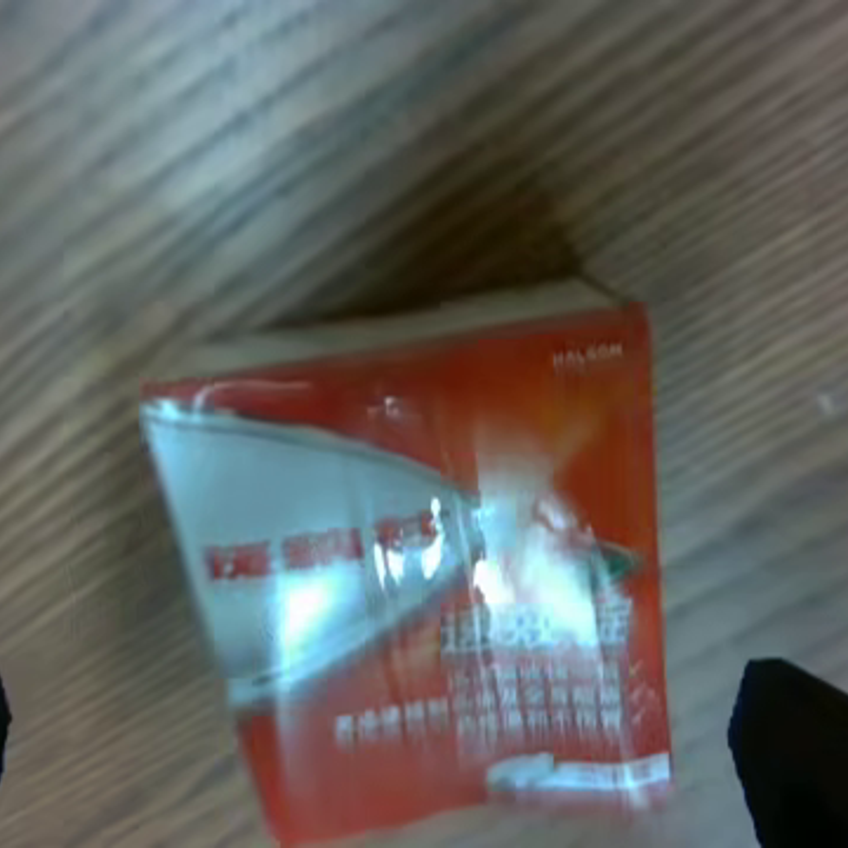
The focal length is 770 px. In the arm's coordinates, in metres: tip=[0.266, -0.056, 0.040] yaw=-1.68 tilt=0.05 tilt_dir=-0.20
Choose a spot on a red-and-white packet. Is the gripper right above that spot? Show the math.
Red-and-white packet: pixel (408, 479)
Spot straight below the gripper: (357, 596)
Gap right in the picture ~ 0.007 m
Gap up in the picture ~ 0.020 m
Picture right, in the arm's axes = (cos(yaw), sin(yaw)) = (cos(-1.68), sin(-1.68)) = (-0.109, -0.994)
Picture up, in the arm's axes = (-sin(yaw), cos(yaw)) = (0.994, -0.109)
Move = gap right * picture right + gap up * picture up = 0.007 * (-0.109, -0.994) + 0.020 * (0.994, -0.109) = (0.019, -0.009) m
Target = tip + move = (0.266, -0.056) + (0.019, -0.009) = (0.285, -0.065) m
Distance to move = sqrt(0.019**2 + (-0.009)**2) = 0.021 m
Lined up (within 0.02 m)? 0.021 >= 0.02, so no
